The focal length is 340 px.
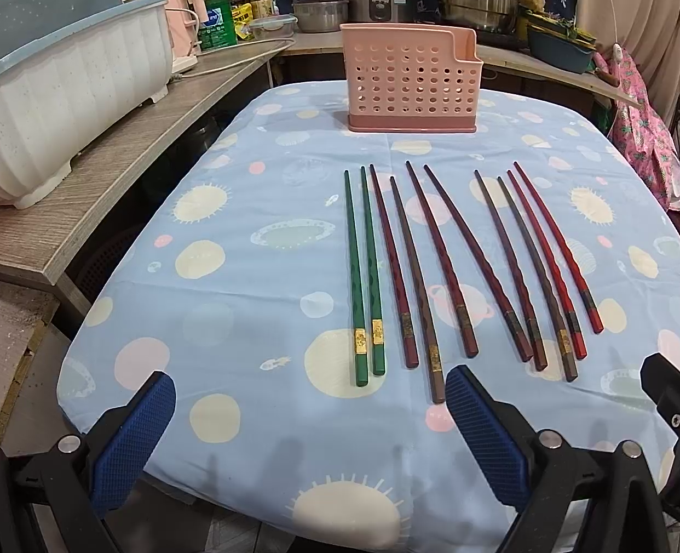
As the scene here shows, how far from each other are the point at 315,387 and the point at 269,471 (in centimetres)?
6.1

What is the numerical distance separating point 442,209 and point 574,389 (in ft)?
0.659

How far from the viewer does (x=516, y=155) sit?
0.375 metres

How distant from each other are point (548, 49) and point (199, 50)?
999 millimetres

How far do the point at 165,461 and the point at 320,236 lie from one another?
0.218 metres

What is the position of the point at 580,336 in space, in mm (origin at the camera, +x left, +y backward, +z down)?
(-184, -206, 45)

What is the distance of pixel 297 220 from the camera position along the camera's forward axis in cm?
31.0

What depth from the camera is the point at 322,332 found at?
23.2cm

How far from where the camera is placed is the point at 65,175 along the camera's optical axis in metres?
0.297

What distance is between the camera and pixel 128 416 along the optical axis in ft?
0.242

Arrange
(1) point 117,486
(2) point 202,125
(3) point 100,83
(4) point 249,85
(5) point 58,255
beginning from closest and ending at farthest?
(1) point 117,486
(5) point 58,255
(3) point 100,83
(2) point 202,125
(4) point 249,85

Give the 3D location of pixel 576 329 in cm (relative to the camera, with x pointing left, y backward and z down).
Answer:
(-18.3, -21.0, 4.1)

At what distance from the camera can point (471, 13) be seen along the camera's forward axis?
2.401 feet

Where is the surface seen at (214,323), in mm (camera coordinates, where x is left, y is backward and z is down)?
(93, -238, 36)

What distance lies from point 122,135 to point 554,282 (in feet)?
1.732

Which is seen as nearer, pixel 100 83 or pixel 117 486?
pixel 117 486

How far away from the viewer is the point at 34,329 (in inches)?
9.62

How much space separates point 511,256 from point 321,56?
2.527 ft

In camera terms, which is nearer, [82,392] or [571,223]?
[82,392]

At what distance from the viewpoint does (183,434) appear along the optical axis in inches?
7.17

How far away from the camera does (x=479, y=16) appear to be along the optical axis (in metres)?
0.729

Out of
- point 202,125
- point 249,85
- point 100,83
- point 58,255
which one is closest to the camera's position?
point 58,255

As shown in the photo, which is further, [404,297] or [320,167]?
[320,167]
